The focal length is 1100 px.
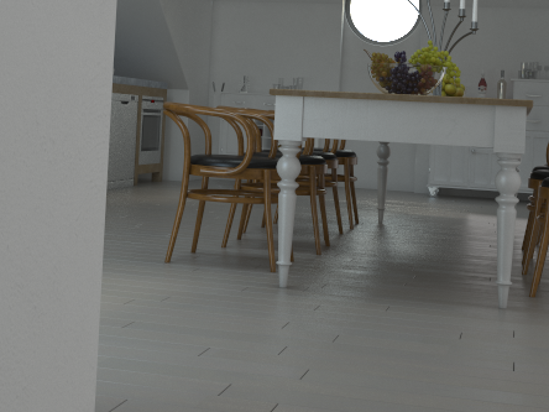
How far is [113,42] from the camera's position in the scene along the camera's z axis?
2.24m

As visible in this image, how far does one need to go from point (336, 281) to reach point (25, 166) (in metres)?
2.99

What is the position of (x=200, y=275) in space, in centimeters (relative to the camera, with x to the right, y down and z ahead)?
(-31, 29, 470)

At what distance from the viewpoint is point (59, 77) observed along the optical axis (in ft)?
6.52

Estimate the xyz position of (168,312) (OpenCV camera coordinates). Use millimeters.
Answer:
(-364, 361, 3804)

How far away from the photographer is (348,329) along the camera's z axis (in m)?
3.70

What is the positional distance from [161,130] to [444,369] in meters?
7.58

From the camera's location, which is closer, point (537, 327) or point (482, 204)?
point (537, 327)

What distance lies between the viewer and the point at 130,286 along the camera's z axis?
4.30 m

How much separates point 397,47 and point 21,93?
31.5ft

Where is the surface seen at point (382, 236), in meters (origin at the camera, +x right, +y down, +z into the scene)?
(0.64, 0.18, 6.69)

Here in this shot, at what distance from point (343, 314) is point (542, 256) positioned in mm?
1109

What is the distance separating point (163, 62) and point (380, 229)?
4.07 metres

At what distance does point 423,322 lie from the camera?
3.92 metres

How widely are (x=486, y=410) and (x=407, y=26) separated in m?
43.6

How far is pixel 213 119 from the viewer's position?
453 inches

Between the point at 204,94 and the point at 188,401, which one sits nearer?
the point at 188,401

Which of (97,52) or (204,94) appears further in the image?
(204,94)

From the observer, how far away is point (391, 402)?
2.79 meters

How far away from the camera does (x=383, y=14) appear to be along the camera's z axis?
150 ft

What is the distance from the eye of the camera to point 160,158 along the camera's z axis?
416 inches

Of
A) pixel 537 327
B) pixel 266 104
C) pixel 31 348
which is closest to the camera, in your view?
pixel 31 348

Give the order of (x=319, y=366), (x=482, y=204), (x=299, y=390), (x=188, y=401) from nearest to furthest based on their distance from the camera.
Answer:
(x=188, y=401) < (x=299, y=390) < (x=319, y=366) < (x=482, y=204)
